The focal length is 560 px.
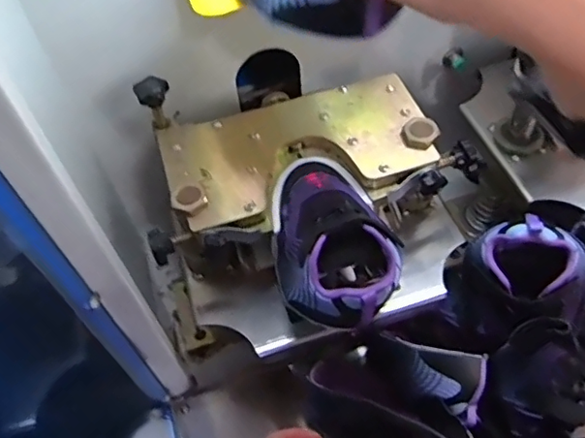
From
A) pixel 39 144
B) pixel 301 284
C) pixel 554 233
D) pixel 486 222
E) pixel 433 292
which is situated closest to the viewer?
pixel 39 144

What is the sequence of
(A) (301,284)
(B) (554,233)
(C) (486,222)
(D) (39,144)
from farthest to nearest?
(C) (486,222), (B) (554,233), (A) (301,284), (D) (39,144)

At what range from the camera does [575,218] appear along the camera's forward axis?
598mm

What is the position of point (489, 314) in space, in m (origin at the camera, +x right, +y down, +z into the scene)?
(0.218, 0.106, 0.616)

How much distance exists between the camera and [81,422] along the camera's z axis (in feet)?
2.143

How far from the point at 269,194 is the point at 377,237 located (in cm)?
14.0

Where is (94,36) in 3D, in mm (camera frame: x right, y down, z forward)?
(-201, -185, 564)

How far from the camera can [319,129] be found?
24.01 inches

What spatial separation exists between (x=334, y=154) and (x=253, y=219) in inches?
4.77

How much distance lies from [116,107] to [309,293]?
32.3 cm

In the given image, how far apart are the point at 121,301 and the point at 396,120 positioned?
0.339 metres

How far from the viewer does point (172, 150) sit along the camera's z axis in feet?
1.946

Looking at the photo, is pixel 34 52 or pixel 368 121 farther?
pixel 368 121

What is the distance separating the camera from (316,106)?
0.624m

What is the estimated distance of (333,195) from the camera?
1.758 ft

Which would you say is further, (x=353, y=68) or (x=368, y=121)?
(x=353, y=68)

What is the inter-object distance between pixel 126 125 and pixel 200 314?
239 mm

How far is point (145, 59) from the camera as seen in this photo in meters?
0.603

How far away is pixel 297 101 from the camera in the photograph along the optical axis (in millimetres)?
629

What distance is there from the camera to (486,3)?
0.976ft

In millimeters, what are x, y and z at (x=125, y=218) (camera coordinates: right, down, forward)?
(-223, -1, 742)

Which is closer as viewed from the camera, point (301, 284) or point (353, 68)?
point (301, 284)

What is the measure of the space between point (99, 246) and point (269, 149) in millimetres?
243
